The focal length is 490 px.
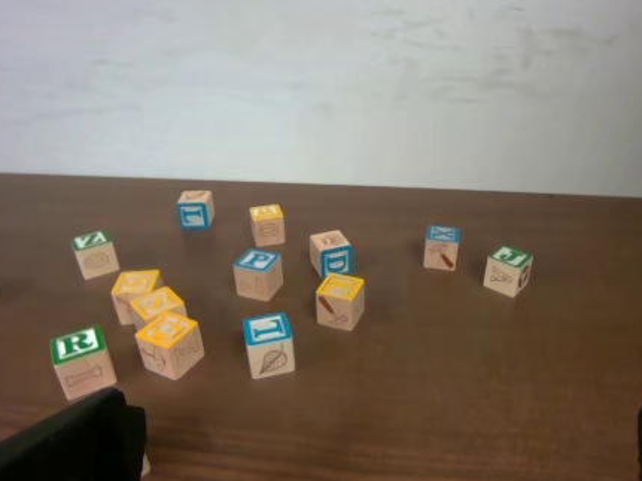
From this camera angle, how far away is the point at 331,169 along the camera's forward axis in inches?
24.72

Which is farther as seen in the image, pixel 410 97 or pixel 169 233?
pixel 410 97

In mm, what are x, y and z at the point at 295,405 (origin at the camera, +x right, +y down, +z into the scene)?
(-16, 107, 316)

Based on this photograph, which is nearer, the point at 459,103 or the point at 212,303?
the point at 212,303

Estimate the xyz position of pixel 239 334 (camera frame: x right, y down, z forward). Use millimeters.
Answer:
(-62, 72, 380)

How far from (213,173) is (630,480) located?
556mm

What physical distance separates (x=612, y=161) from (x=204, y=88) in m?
0.509

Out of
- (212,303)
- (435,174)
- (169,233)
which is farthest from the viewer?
(435,174)

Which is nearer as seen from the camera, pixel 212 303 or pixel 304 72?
pixel 212 303

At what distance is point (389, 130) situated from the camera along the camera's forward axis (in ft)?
1.938

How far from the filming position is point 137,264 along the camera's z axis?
0.477m

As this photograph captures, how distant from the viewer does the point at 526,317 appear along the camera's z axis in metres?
0.384

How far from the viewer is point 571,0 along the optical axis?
0.489 meters

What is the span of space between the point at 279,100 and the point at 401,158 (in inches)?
6.53

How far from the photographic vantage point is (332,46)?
0.552 meters

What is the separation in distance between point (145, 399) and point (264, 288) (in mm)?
127

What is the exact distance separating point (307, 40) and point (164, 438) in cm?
43.6

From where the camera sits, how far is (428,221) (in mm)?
540

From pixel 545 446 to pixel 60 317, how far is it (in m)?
0.375

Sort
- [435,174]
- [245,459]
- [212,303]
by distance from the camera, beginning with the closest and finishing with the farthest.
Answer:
[245,459] → [212,303] → [435,174]

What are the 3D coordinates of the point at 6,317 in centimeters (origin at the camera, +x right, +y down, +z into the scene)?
(-25.1, 6.2, 41.1)

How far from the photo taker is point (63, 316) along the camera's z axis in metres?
0.410

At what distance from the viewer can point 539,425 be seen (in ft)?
0.954
